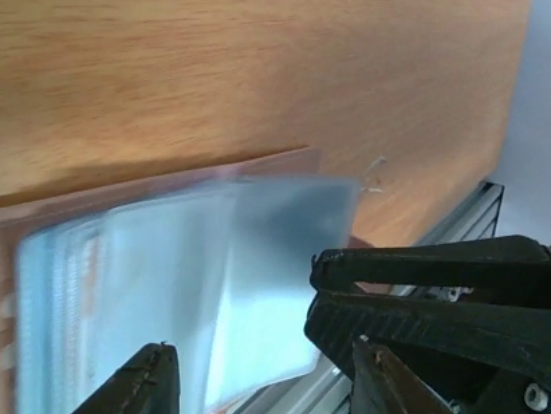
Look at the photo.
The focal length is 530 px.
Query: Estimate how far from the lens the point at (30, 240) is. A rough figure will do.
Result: 12 cm
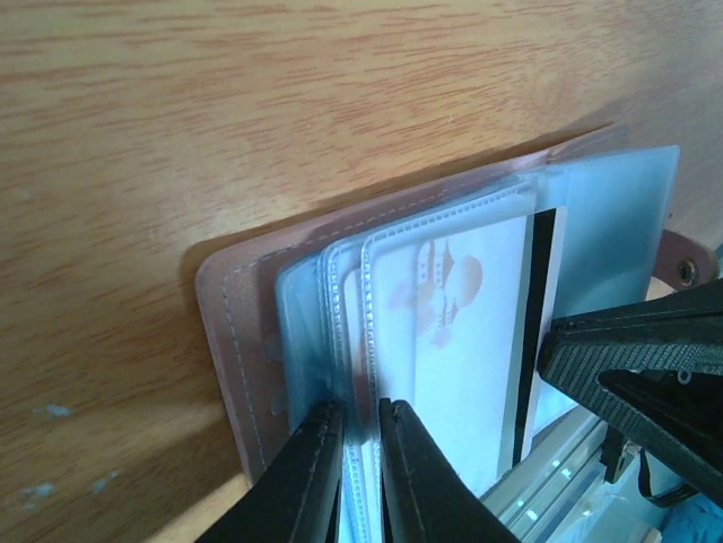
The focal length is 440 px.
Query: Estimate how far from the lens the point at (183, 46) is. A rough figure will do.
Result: 6 cm
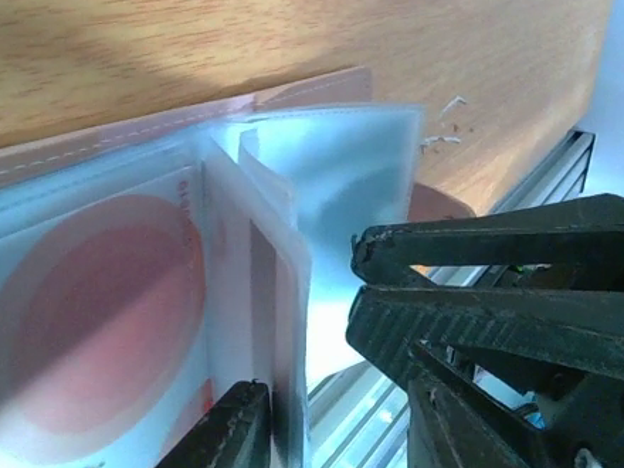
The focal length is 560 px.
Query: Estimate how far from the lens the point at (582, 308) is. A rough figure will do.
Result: 12 cm
